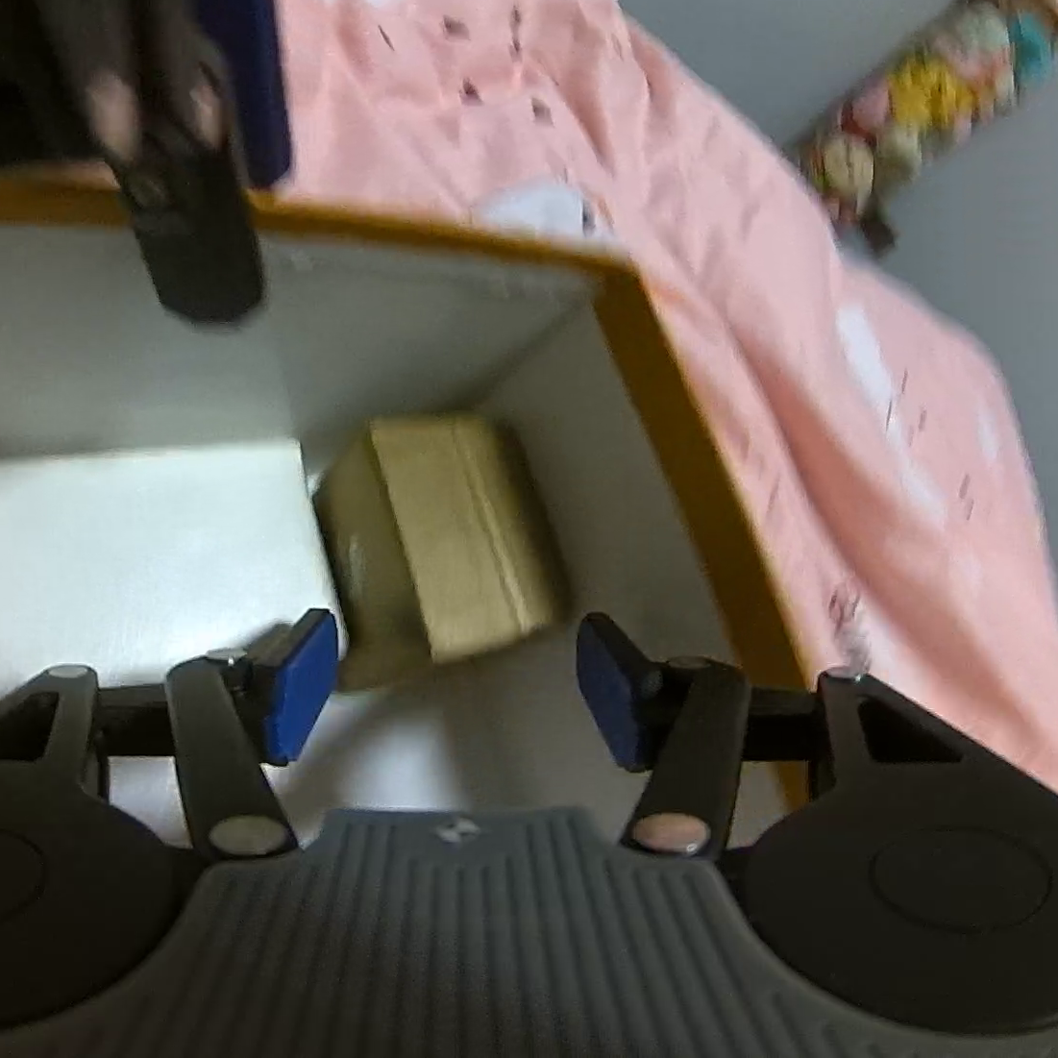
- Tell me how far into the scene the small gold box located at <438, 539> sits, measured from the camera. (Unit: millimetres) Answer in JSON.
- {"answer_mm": 164}
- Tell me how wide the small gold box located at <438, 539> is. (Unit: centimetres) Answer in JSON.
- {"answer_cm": 5.4}
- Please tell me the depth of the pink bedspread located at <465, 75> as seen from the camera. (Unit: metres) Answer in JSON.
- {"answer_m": 0.334}
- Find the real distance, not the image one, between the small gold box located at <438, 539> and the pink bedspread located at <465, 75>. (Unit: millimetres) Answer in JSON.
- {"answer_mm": 273}
